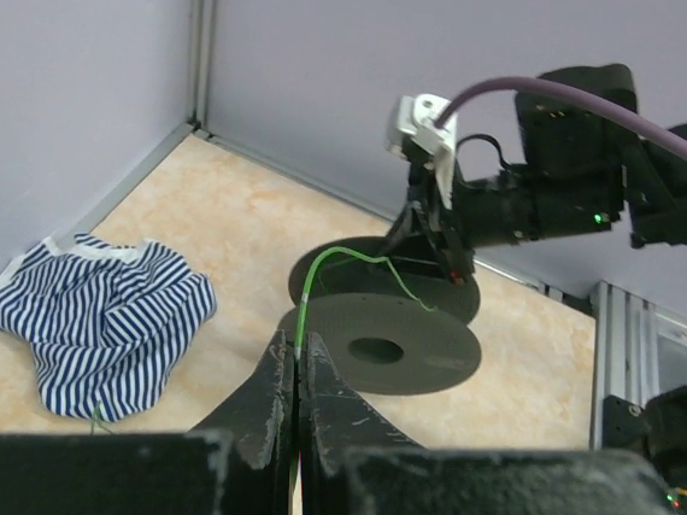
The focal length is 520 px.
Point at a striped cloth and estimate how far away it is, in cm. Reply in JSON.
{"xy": [106, 305], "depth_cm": 58.8}
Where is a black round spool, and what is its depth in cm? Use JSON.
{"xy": [404, 349], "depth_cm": 49.3}
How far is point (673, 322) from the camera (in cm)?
80.6
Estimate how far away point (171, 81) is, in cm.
80.8
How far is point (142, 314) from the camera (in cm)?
58.5
